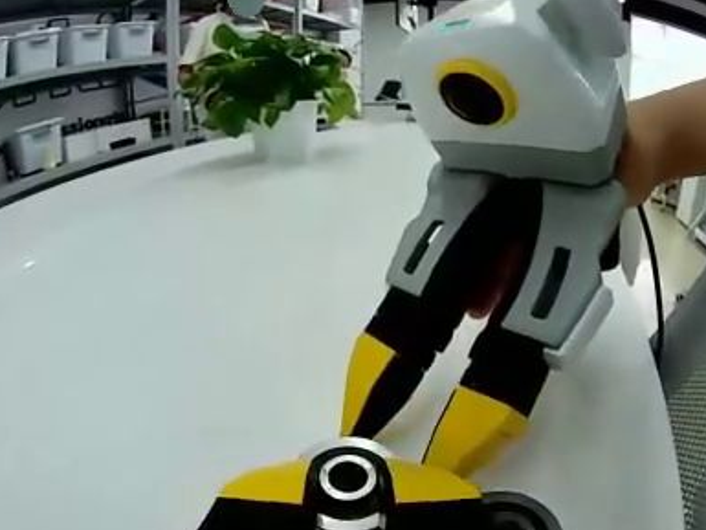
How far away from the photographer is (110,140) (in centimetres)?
205.4

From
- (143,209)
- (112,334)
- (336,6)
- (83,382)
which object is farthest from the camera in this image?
(336,6)

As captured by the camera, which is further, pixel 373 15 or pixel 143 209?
pixel 373 15

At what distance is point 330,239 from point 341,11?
4491 mm

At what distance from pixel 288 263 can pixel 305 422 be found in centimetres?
17.5

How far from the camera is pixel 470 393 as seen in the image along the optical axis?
4.51 inches

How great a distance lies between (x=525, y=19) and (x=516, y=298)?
8.9cm

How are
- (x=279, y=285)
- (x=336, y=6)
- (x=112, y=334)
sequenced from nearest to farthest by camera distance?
(x=112, y=334)
(x=279, y=285)
(x=336, y=6)

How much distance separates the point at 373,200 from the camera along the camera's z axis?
0.493 meters

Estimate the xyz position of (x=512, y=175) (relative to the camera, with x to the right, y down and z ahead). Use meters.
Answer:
(0.061, -0.035, 0.139)

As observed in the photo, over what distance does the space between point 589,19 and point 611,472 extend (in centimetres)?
17.6

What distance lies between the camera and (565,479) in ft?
0.411

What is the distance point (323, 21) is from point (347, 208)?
4061 mm

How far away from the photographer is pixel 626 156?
0.144 meters

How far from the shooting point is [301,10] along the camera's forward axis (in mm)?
3133

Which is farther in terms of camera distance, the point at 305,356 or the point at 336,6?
the point at 336,6

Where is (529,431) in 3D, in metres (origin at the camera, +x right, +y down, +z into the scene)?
(0.081, 0.076, 0.153)

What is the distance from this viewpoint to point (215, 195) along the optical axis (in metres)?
0.545

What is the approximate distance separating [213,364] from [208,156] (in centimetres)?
84.0

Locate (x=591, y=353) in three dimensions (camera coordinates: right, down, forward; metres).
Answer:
(0.146, 0.053, 0.201)

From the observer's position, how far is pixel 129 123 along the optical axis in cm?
214.3

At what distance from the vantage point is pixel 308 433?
0.157m

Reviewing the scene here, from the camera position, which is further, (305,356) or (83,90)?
(83,90)
